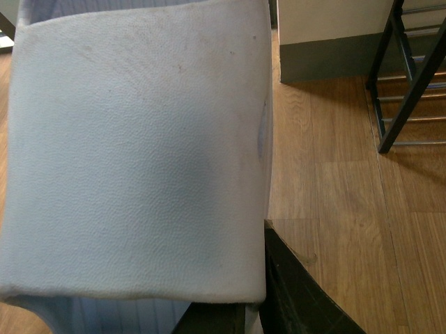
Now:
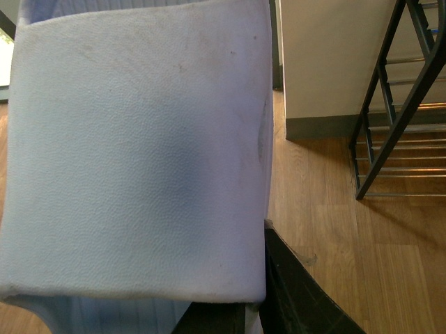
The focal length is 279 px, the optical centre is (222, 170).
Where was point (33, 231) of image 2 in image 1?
moved
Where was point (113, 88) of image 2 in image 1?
moved
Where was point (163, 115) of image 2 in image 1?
moved
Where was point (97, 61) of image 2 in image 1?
moved
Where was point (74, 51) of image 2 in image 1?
moved
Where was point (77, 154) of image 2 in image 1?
moved
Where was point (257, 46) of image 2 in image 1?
moved
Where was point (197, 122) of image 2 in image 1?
moved
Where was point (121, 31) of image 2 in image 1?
moved
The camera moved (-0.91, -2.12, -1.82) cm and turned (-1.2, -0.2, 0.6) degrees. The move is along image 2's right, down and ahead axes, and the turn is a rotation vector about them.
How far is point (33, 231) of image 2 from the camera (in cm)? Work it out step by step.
Match in image 1: it moved, so can't triangulate
Depth ≈ 6.3 cm
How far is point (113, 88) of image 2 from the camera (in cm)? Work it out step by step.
Match in image 1: it moved, so can't triangulate
Depth ≈ 6.3 cm
